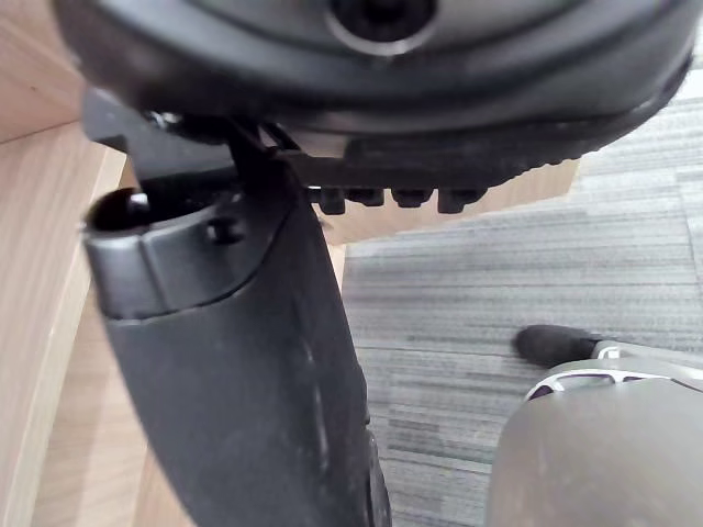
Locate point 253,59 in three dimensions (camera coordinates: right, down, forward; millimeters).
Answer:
(-13, -27, 43)

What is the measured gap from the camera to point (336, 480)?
7.2 cm

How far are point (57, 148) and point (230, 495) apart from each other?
14.77 inches

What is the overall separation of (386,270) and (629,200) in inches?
16.53

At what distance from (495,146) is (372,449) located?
8.6 cm

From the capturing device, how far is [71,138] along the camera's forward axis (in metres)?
0.296

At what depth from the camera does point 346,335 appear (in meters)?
0.084

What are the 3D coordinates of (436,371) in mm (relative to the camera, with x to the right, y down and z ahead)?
(140, 179, 577)

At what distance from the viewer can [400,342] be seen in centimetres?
61.4

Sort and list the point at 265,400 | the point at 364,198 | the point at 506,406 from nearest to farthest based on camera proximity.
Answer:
the point at 265,400 < the point at 364,198 < the point at 506,406

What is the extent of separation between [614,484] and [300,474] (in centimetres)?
8.9

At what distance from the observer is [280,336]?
62mm

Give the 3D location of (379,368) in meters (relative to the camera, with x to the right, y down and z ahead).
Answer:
(0.043, 0.185, 0.616)

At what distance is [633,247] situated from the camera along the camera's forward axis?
513mm

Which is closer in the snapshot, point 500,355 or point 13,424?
point 13,424

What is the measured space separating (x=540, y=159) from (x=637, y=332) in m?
0.579

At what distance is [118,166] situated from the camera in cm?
27.8

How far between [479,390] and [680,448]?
48.2 cm

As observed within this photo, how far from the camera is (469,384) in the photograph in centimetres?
55.3

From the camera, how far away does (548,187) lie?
55.3 cm

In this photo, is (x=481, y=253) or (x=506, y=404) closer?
(x=506, y=404)

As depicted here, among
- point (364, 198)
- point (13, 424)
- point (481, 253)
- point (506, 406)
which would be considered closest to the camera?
point (364, 198)

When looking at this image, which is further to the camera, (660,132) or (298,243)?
(660,132)
